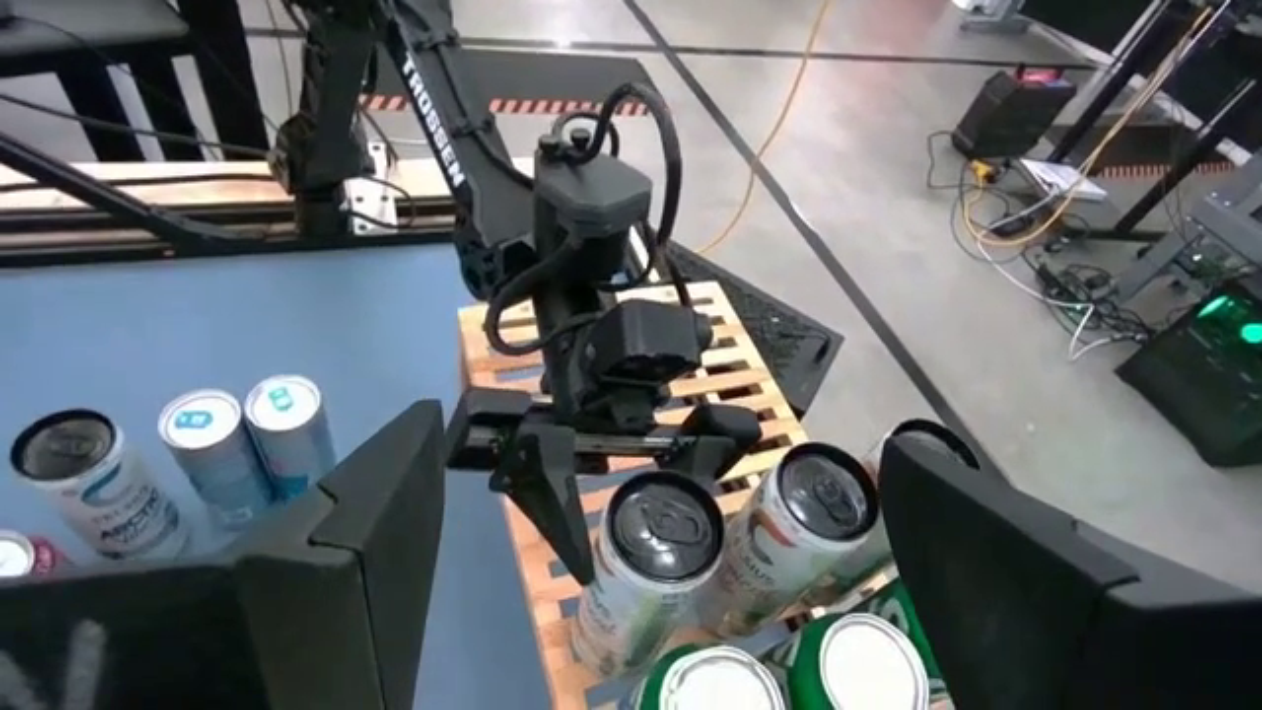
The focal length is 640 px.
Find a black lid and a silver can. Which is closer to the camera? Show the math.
Black lid: at (663, 511), depth ≈ 31.8 cm
Silver can: at (204, 432), depth ≈ 45.6 cm
Compare the depths: 31.8 < 45.6
Answer: black lid
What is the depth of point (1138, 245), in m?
2.860
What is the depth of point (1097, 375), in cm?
230.2
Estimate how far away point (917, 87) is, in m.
3.694
